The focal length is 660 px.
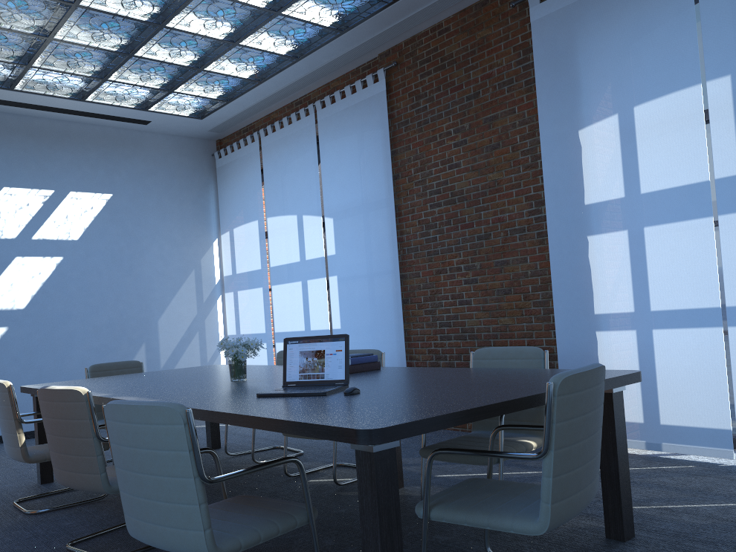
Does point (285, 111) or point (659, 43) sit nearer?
point (659, 43)

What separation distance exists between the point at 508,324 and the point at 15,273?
597cm

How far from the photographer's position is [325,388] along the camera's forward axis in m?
3.25

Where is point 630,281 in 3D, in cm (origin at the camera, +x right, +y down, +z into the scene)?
(197, 4, 498)

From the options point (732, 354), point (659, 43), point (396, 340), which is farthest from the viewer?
point (396, 340)

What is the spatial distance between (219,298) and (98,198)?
2.17 meters

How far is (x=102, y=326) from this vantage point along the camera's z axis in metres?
8.62

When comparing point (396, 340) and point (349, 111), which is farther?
point (349, 111)

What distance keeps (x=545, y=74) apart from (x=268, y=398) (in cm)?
380

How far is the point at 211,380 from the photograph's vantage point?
14.9ft

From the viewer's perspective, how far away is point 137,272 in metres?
9.00

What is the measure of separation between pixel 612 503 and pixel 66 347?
23.5 feet

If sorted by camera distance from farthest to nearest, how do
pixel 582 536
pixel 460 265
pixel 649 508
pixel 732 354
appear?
1. pixel 460 265
2. pixel 732 354
3. pixel 649 508
4. pixel 582 536

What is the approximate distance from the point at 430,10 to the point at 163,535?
17.5ft

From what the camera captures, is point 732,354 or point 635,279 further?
point 635,279

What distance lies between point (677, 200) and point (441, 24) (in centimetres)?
302

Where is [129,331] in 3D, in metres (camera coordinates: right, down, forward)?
(-3.21, 0.75, 8.84)

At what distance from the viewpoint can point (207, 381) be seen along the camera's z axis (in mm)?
4516

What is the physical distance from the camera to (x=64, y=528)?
13.2 ft

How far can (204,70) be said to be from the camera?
7.30m

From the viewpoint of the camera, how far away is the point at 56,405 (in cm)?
346

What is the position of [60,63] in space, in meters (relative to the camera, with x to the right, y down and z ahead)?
(-3.17, -2.19, 6.86)

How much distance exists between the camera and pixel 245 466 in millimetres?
5473
